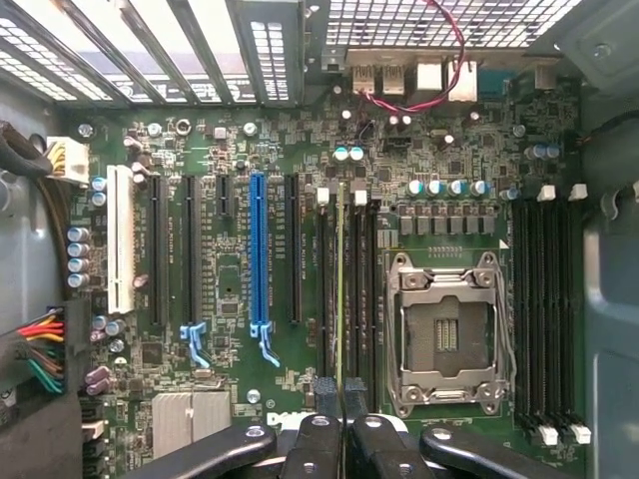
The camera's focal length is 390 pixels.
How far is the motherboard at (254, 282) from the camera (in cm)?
24.0
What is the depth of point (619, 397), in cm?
22.7
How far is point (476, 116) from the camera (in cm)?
23.8
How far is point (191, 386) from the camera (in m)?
0.241
